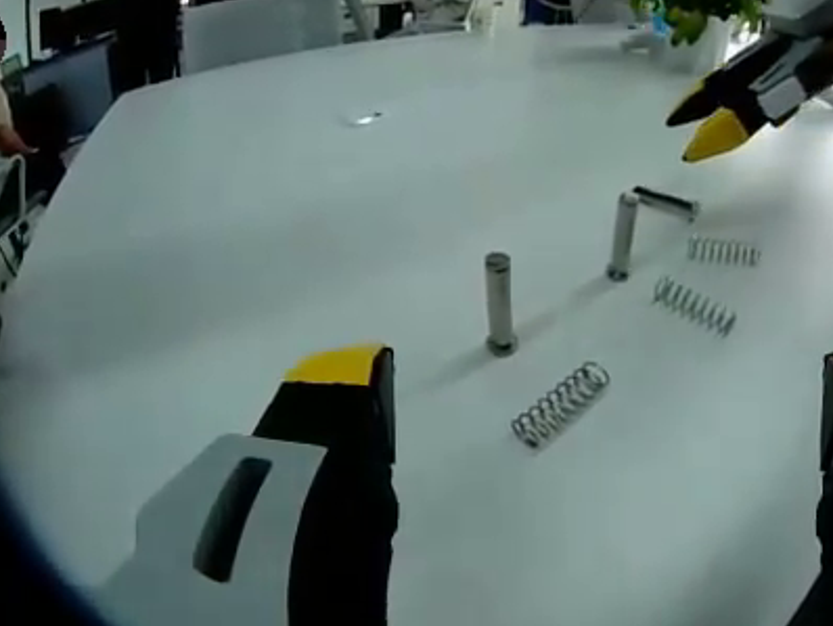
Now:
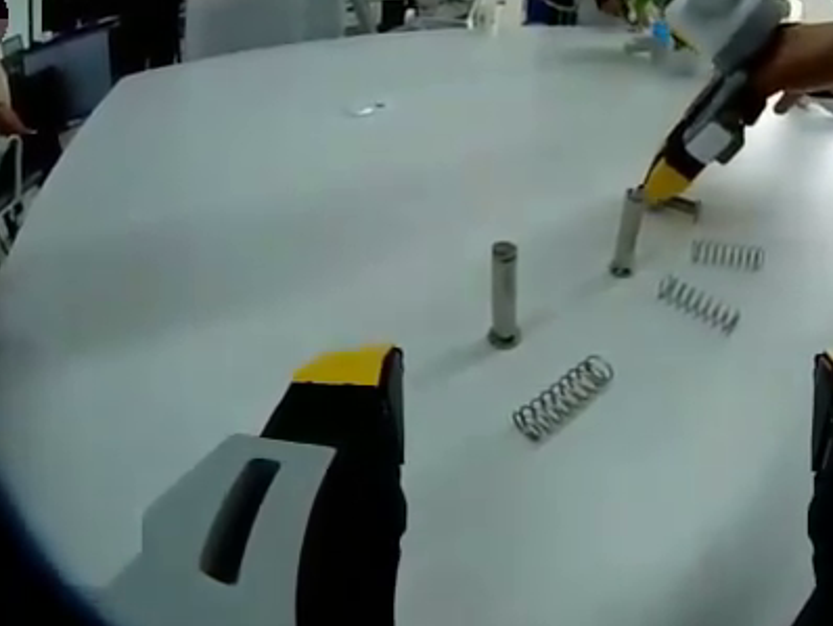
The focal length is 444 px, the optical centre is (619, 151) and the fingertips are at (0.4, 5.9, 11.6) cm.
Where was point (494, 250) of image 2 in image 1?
[488, 261]
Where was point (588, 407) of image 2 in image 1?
[586, 412]
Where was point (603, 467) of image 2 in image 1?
[600, 472]
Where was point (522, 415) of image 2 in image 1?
[520, 423]
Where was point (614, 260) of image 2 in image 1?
[610, 264]
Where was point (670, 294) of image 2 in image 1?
[666, 296]
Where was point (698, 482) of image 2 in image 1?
[692, 485]
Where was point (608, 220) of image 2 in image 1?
[603, 224]
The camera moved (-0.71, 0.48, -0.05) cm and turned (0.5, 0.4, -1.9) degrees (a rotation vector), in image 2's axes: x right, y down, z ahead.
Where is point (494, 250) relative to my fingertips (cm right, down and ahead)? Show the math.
Same point in image 1: (488, 261)
Lens distortion: too large to triangulate
Depth by eye: about 19.0 cm
Right of the camera: about -5.6 cm
Down from the camera: about 4.4 cm
Offset = (right, down, depth) - fingertips = (-5.6, 4.4, 19.0) - (0.4, 5.9, 11.6) = (-6.0, -1.5, 7.4) cm
Between the fingers? no
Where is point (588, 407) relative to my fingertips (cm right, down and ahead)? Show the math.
Same point in image 1: (586, 412)
Lens distortion: too large to triangulate
Depth by eye: about 18.1 cm
Right of the camera: about -1.4 cm
Down from the camera: about 11.8 cm
Offset = (right, down, depth) - fingertips = (-1.4, 11.8, 18.1) - (0.4, 5.9, 11.6) = (-1.8, 5.9, 6.5) cm
Between the fingers? no
